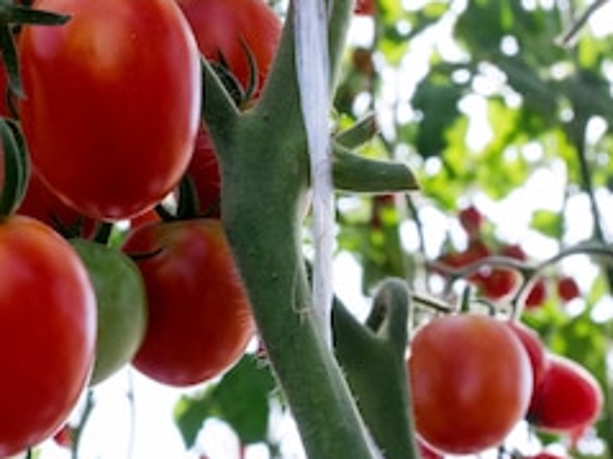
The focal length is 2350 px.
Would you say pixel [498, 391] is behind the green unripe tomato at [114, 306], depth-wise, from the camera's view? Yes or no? yes
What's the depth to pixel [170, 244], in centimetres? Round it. 45 cm.
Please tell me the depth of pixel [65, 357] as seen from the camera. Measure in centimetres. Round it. Roughly 41 cm.
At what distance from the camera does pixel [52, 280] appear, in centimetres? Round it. It's about 41 cm away.
